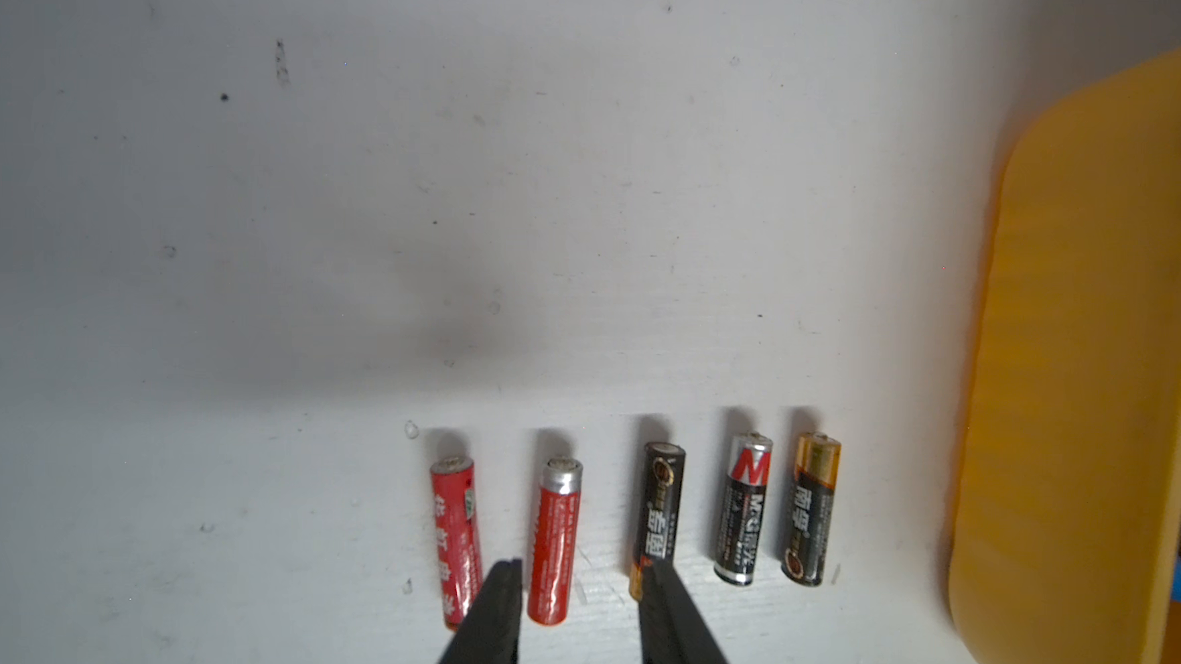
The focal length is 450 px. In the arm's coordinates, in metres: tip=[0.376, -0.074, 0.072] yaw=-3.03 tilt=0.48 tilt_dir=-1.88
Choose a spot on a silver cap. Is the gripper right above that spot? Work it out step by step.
Silver cap: pixel (563, 476)
Going straight down, the gripper lands at: (554, 491)
Error right in the image ≈ 0.003 m
Error up in the image ≈ 0.005 m
Image right, in the arm's axes = (cos(yaw), sin(yaw)) = (cos(-3.03), sin(-3.03)) = (-0.994, -0.111)
Image up, in the arm's axes = (-sin(yaw), cos(yaw)) = (0.111, -0.994)
Move = error right × image right + error up × image up = 0.003 × (-0.994, -0.111) + 0.005 × (0.111, -0.994) = (-0.002, -0.005) m
Goal = tip + move = (0.376, -0.074) + (-0.002, -0.005) = (0.374, -0.079) m
Length of the move = √((-0.002)² + (-0.005)²) = 0.005 m
Lined up (within 0.02 m)? 0.005 < 0.02, so yes
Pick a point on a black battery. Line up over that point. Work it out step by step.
Black battery: pixel (659, 514)
Going straight down, the gripper lands at: (554, 491)
Error right in the image ≈ 0.034 m
Error up in the image ≈ -0.009 m
Image right, in the arm's axes = (cos(yaw), sin(yaw)) = (cos(-3.03), sin(-3.03)) = (-0.994, -0.111)
Image up, in the arm's axes = (-sin(yaw), cos(yaw)) = (0.111, -0.994)
Move = error right × image right + error up × image up = 0.034 × (-0.994, -0.111) + (-0.009) × (0.111, -0.994) = (-0.035, 0.005) m
Goal = tip + move = (0.376, -0.074) + (-0.035, 0.005) = (0.341, -0.069) m
Length of the move = √((-0.035)² + 0.005²) = 0.035 m
Lined up before moving (within 0.02 m)? 0.035 ≥ 0.02, so no
